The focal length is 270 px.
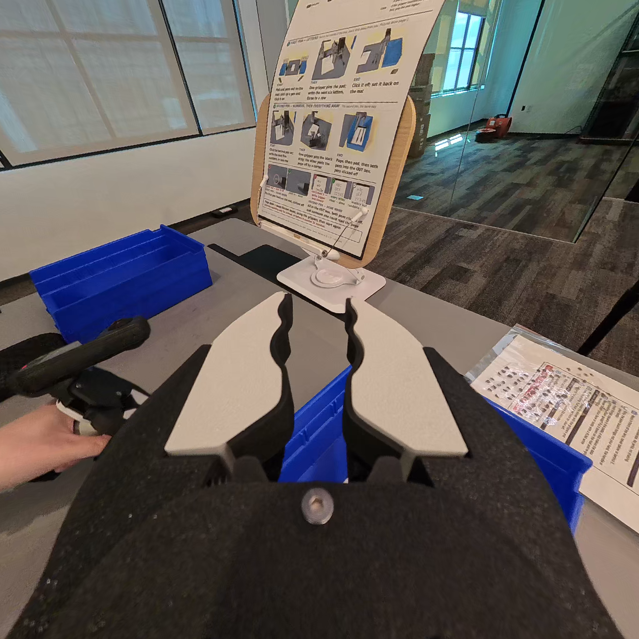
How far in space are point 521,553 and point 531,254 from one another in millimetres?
2583

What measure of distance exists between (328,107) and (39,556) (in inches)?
25.66

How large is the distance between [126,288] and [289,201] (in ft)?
1.12

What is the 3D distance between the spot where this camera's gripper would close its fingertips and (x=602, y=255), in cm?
275.8

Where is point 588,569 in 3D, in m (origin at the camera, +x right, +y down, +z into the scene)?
(0.246, 0.229, 0.245)

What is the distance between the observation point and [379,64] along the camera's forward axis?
344mm

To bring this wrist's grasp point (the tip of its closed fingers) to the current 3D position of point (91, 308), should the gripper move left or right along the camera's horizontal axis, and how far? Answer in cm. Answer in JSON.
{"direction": "left", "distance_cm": 40.2}

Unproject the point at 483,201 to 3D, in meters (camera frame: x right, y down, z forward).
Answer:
(1.788, -1.291, 2.925)

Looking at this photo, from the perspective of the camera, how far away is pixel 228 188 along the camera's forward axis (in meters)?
3.14

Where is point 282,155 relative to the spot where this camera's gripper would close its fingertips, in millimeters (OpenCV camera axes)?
(-68, -289, 346)

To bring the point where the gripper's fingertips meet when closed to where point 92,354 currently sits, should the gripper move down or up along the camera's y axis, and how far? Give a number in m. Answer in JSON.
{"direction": "down", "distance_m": 0.045}

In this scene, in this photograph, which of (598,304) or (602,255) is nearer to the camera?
(598,304)

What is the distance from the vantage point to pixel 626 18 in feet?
12.49

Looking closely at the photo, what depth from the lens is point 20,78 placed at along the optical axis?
185.8cm

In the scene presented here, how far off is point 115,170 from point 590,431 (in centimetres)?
328.3

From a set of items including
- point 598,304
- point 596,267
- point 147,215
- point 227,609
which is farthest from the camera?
point 147,215

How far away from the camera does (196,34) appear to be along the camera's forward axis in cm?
244.6

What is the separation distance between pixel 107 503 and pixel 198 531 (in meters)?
0.02

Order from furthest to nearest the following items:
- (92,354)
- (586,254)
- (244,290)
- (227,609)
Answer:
(586,254) > (244,290) > (92,354) > (227,609)

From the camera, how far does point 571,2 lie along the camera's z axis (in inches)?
160.17

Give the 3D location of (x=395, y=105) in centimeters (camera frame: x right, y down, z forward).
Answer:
(9.4, -26.6, 33.4)

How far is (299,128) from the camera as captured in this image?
1.469 feet

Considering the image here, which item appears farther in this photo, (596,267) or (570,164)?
(570,164)

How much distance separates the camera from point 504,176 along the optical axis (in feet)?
11.54

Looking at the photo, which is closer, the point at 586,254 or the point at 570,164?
the point at 586,254

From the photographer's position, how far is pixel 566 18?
4.18 m

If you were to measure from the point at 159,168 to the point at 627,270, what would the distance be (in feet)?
12.64
